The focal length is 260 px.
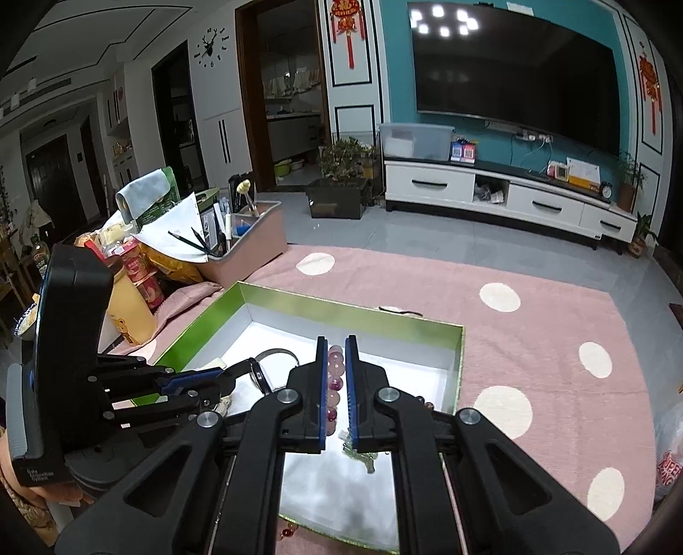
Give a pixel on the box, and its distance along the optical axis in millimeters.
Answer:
(307, 303), 289 millimeters

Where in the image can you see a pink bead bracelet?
[335, 380]

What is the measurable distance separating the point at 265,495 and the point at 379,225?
1680mm

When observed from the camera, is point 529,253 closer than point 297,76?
Yes

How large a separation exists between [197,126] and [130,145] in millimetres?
1110

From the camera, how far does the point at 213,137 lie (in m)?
2.38

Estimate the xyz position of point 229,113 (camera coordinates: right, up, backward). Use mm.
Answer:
(-1096, 1661, -2133)

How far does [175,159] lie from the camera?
3.05 meters

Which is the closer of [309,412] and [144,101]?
[309,412]

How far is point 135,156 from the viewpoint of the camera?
2.41 metres

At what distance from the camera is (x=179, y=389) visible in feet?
0.47

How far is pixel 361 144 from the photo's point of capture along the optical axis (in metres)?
1.76

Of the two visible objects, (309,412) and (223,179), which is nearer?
(309,412)

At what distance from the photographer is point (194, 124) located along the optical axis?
2.37m

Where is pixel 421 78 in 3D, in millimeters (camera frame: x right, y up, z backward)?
(579, 1365, -1358)

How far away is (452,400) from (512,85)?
1.98 meters

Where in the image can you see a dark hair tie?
[399, 310]

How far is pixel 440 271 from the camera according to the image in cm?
42.2

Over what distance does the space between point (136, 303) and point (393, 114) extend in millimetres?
1953

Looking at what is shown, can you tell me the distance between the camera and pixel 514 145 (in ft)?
4.55
